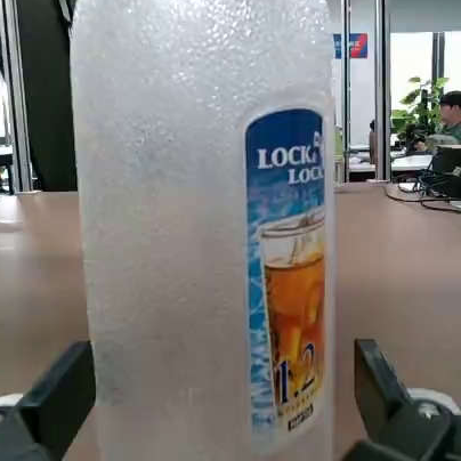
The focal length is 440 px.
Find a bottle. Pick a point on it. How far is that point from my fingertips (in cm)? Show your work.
Where the fingertips would meet: at (228, 343), depth ≈ 15.6 cm
Bottle: at (205, 187), depth ≈ 12.0 cm
Forward = object depth - fingertip depth = 12.0 - 15.6 = -3.6 cm
Right of the fingertips ≈ -0.4 cm
Down from the fingertips ≈ -5.5 cm
Total distance = √(forward² + right² + down²) = √((-3.6)² + (-0.4)² + (-5.5)²) = 6.6 cm
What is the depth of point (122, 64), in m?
0.118
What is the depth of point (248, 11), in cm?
11.9
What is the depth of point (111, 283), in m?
0.131
